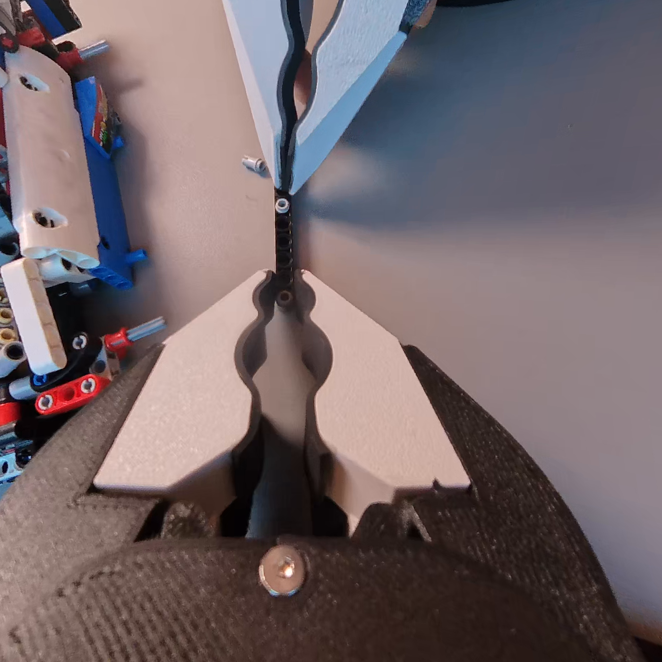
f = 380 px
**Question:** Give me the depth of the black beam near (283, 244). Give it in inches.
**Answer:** Its depth is about 6.1 in.

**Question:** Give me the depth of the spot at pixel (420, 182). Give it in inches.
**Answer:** Its depth is about 6.4 in.

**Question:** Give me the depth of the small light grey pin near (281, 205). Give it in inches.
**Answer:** Its depth is about 6.1 in.

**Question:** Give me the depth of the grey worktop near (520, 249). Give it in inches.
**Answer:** Its depth is about 6.1 in.

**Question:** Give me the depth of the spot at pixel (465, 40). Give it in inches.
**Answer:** Its depth is about 6.9 in.

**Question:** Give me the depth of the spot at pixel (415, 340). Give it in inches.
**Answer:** Its depth is about 5.8 in.

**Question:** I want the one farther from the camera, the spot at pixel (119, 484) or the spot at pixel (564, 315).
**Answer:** The spot at pixel (564, 315) is farther.

